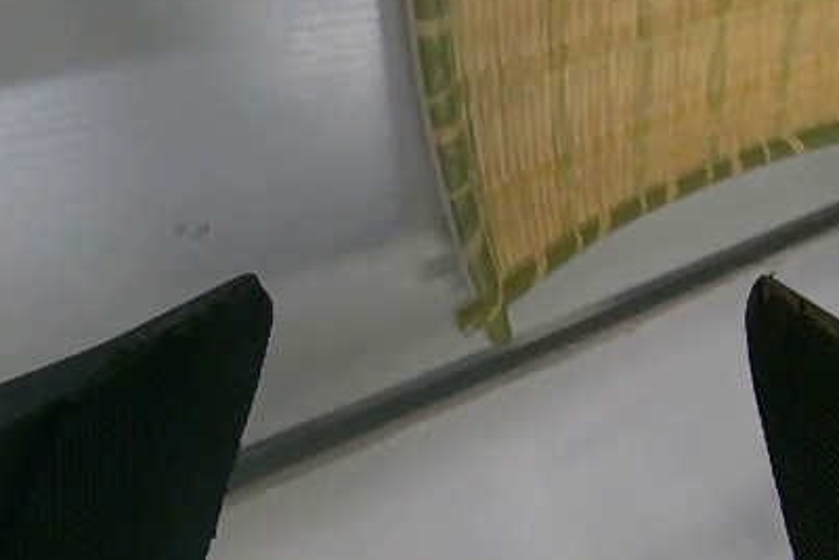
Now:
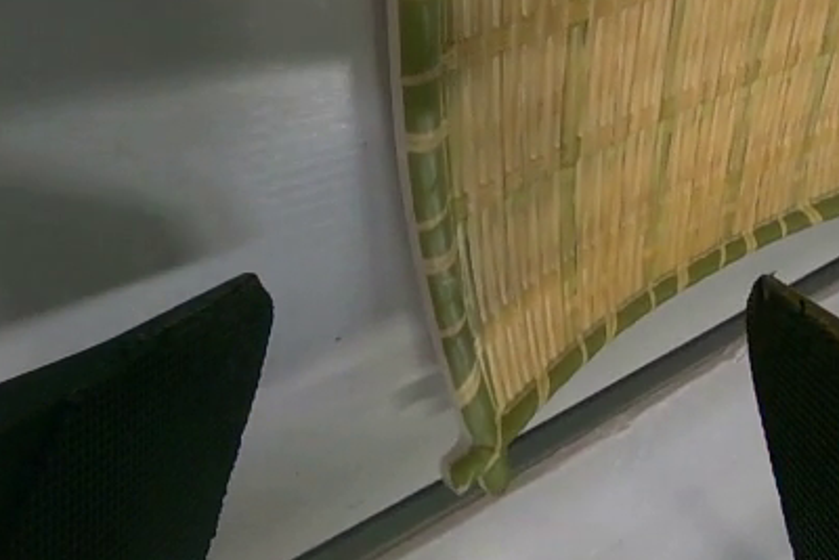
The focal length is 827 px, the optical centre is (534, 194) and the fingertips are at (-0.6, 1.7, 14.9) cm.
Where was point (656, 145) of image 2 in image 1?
[637, 60]
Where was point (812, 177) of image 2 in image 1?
[793, 107]
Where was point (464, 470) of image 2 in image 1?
[469, 316]
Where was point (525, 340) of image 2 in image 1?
[524, 219]
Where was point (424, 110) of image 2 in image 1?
[430, 1]
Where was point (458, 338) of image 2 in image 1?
[463, 200]
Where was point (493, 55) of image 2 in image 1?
out of view
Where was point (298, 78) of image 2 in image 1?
out of view
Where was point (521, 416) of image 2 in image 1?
[521, 283]
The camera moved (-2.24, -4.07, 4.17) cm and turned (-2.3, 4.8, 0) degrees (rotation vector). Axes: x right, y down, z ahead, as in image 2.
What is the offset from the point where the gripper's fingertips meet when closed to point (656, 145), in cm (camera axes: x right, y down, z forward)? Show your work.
Same point in image 1: (637, 60)
Lens distortion: small
Corrected for the turn = (637, 60) rotated by (2.3, -4.8, 0) degrees = (568, 27)
Shift in y = 27 - 145 = -118 px
Pixels from centre = 27 - 194 = -167 px
Depth = (focal length * move down - pixels from centre * move ahead) / shift = (827 * (-4.07) - (-167) * 4.17) / (-118) = (-3365.89 - (-696.39)) / (-118) = -2669.5 / (-118) = 22.6 cm
Right of the camera = (x - centre x) * depth / focal length = (656 - 534) * 22.6 / 827 = 3.3 cm
Down from the camera = (y - centre y) * depth / focal length = (145 - 194) * 22.6 / 827 = -1.3 cm
From the fingertips = (right, down, depth) - fingertips = (3.3, -1.3, 22.6) - (-0.6, 1.7, 14.9) = (3.9, -3.0, 7.7) cm
Would closing now pinch that exact spot? no
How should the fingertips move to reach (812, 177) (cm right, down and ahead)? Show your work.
Same point in image 1: (793, 107)
Lens distortion: small
Corrected for the turn = (793, 107) rotated by (2.3, -4.8, 0) degrees = (720, 76)
Shift in y = 76 - 177 = -101 px
Pixels from centre = 76 - 194 = -118 px
Depth = (focal length * move down - pixels from centre * move ahead) / shift = (827 * (-4.07) - (-118) * 4.17) / (-101) = (-3365.89 - (-492.06)) / (-101) = -2873.83 / (-101) = 28.5 cm
Right of the camera = (x - centre x) * depth / focal length = (812 - 534) * 28.5 / 827 = 9.6 cm
Down from the camera = (y - centre y) * depth / focal length = (177 - 194) * 28.5 / 827 = -0.6 cm
From the fingertips = (right, down, depth) - fingertips = (9.6, -0.6, 28.5) - (-0.6, 1.7, 14.9) = (10.2, -2.3, 13.6) cm
Would closing now pinch that exact spot? no
